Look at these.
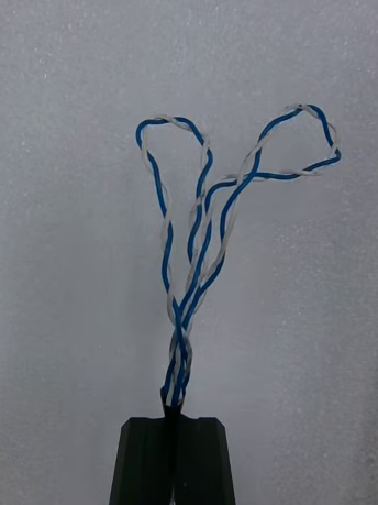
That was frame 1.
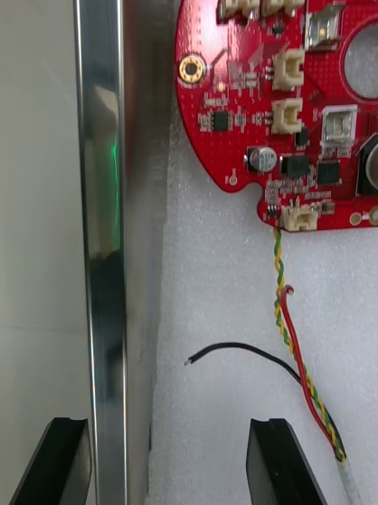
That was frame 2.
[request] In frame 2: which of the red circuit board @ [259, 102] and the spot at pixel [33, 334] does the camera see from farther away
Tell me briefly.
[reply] The more distant is the spot at pixel [33, 334].
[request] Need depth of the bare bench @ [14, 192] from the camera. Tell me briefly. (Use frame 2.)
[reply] Close to 12 cm.
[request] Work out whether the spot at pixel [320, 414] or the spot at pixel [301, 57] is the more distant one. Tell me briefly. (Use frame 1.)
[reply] The farther one is the spot at pixel [320, 414].
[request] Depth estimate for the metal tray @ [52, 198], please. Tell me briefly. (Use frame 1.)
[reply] The metal tray @ [52, 198] sits about 12 cm away.
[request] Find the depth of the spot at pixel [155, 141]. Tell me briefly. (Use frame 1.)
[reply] 12 cm, roughly.
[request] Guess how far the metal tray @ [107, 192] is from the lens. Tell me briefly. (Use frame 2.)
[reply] That's 9 cm.
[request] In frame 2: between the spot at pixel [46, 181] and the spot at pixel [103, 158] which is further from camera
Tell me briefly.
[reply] The spot at pixel [46, 181], it's more distant.
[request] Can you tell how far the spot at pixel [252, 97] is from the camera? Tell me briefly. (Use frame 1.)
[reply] Approximately 12 cm.
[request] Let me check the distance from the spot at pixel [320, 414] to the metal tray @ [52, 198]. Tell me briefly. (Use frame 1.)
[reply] It's about 11 cm.
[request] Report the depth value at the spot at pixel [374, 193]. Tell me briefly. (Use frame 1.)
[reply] I'd estimate 12 cm.
